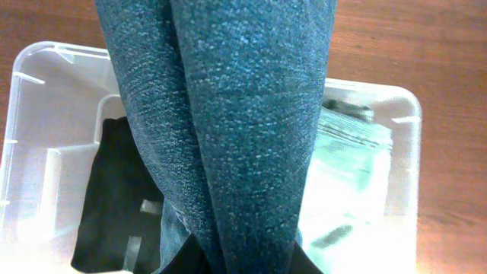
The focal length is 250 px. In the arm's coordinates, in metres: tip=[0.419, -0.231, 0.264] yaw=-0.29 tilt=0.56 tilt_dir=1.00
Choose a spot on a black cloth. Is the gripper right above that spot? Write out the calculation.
Black cloth: at (120, 183)
Spot straight below the gripper: (241, 225)
Error right in the image ≈ -0.104 m
Error up in the image ≈ -0.003 m
Image right, in the arm's axes = (cos(yaw), sin(yaw)) = (cos(-0.29), sin(-0.29)) = (0.958, -0.286)
Image up, in the arm's axes = (-sin(yaw), cos(yaw)) = (0.286, 0.958)
Move = error right × image right + error up × image up = -0.104 × (0.958, -0.286) + (-0.003) × (0.286, 0.958) = (-0.100, 0.027) m
New position = tip + move = (0.419, -0.231) + (-0.100, 0.027) = (0.319, -0.204) m
Distance to move = √((-0.100)² + 0.027²) = 0.104 m
Lined up (within 0.02 m)? 0.104 ≥ 0.02, so no
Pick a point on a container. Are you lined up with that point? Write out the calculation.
Container: at (65, 97)
Spot straight below the gripper: (241, 225)
Error right in the image ≈ -0.162 m
Error up in the image ≈ 0.088 m
Image right, in the arm's axes = (cos(yaw), sin(yaw)) = (cos(-0.29), sin(-0.29)) = (0.958, -0.286)
Image up, in the arm's axes = (-sin(yaw), cos(yaw)) = (0.286, 0.958)
Move = error right × image right + error up × image up = -0.162 × (0.958, -0.286) + 0.088 × (0.286, 0.958) = (-0.130, 0.131) m
New position = tip + move = (0.419, -0.231) + (-0.130, 0.131) = (0.289, -0.100) m
Distance to move = √((-0.130)² + 0.131²) = 0.185 m
Lined up (within 0.02 m)? 0.185 ≥ 0.02, so no
